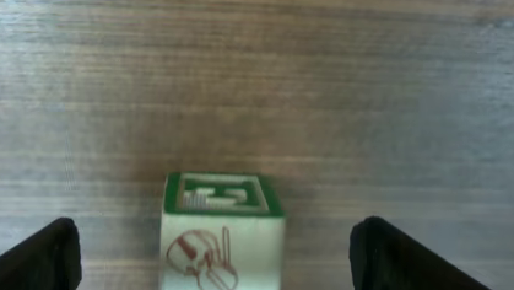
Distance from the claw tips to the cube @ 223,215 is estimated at 0.3 inches.
